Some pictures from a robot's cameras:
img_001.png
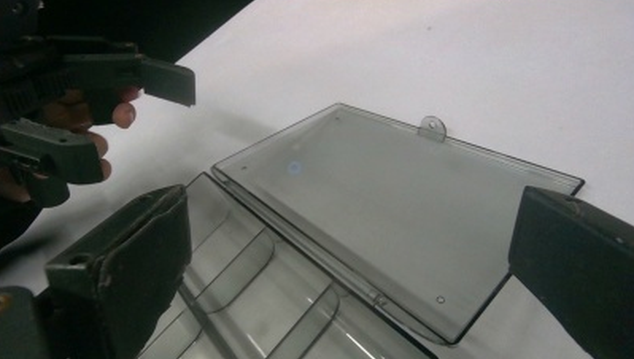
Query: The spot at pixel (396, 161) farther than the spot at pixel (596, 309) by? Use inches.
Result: 6.7 inches
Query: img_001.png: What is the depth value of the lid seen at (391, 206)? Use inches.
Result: 8.5 inches
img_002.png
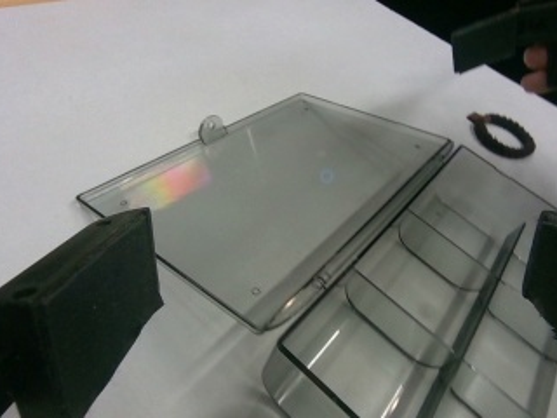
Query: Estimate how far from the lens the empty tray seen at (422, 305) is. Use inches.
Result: 7.9 inches
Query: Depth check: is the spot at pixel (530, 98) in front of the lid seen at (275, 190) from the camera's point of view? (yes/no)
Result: No
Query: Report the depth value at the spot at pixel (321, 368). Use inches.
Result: 6.6 inches
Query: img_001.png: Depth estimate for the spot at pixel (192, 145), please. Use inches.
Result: 13.8 inches
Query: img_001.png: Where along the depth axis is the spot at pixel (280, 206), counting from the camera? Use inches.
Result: 9.8 inches
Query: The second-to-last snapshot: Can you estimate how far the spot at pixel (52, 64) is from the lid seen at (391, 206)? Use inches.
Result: 8.8 inches
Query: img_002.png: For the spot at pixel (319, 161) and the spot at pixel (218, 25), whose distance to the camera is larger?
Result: The spot at pixel (218, 25)
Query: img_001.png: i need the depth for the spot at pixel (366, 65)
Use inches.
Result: 12.8 inches
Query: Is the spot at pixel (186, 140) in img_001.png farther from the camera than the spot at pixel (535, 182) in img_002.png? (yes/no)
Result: Yes
